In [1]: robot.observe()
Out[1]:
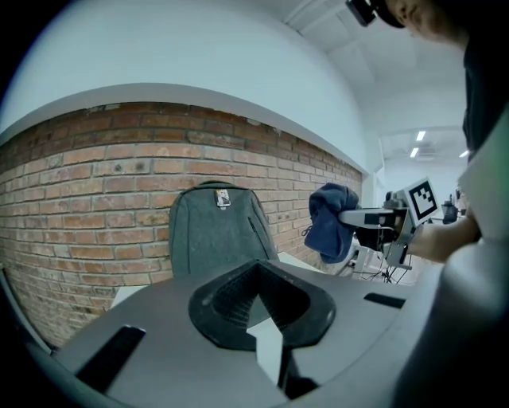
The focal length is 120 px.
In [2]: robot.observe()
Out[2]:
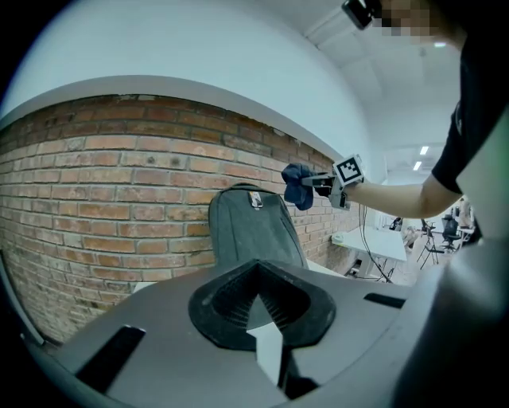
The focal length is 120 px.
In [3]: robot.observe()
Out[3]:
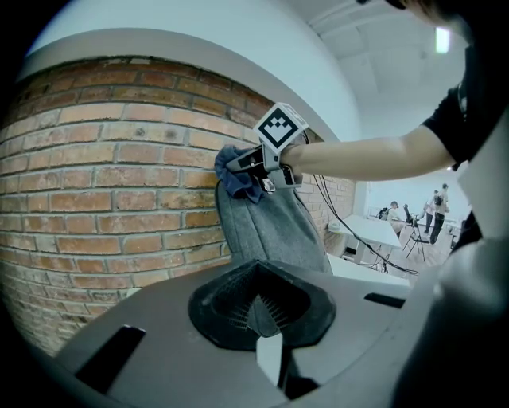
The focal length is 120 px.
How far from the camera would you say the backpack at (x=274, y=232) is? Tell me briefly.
242 mm, roughly.
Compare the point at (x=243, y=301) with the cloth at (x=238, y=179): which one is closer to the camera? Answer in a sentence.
It looks like the point at (x=243, y=301) is nearer.
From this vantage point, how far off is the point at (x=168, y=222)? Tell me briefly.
Maybe 284 mm.
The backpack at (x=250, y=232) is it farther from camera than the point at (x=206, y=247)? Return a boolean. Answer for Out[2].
False
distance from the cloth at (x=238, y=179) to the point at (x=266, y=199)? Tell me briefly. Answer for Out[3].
Roughly 95 mm.
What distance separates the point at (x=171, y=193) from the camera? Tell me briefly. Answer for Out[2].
Maybe 356 mm.
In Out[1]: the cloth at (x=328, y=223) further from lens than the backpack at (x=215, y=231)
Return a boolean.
False
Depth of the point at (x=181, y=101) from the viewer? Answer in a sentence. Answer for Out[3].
It's roughly 251 mm from the lens.
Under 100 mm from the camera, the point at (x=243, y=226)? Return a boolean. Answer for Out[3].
False
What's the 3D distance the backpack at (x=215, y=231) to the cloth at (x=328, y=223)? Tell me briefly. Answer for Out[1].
Approximately 263 mm.
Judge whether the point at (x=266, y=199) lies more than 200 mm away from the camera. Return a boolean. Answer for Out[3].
True
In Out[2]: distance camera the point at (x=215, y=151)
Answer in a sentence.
I'd say 424 mm.
